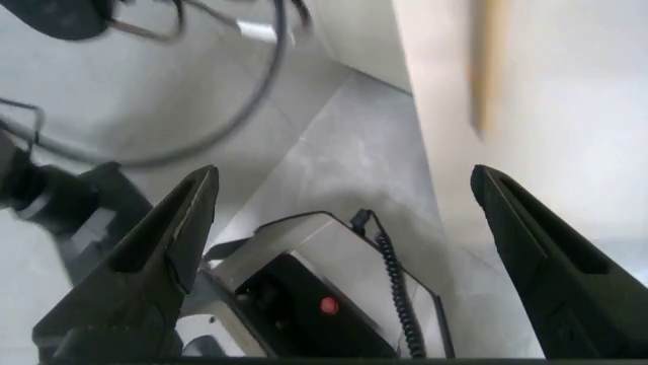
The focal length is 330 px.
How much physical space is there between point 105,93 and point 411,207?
0.693m

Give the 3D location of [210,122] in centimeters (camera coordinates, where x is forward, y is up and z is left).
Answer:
(78.9, 13.9, 26.7)

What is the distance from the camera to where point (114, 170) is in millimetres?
588

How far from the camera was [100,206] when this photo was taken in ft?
1.738

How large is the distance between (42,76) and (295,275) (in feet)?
1.794

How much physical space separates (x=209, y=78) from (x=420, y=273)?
638 mm

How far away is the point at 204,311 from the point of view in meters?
0.415

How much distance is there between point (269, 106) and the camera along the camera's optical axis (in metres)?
0.883

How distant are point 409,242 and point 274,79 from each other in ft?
1.718

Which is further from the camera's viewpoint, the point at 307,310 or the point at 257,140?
the point at 257,140

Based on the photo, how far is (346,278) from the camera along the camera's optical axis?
643 millimetres

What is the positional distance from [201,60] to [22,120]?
1.059ft

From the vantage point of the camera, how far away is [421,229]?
0.795m

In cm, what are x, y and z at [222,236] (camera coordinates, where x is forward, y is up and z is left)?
(102.0, -17.0, 30.8)

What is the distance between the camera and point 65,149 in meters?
0.622

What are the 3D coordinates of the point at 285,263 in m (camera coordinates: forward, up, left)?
(0.658, -0.162, 0.075)

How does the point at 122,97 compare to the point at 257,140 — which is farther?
the point at 257,140

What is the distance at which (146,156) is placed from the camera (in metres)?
0.735

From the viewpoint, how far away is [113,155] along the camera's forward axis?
0.687 meters

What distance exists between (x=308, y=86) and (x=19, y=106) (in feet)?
2.040

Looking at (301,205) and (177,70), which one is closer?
(177,70)
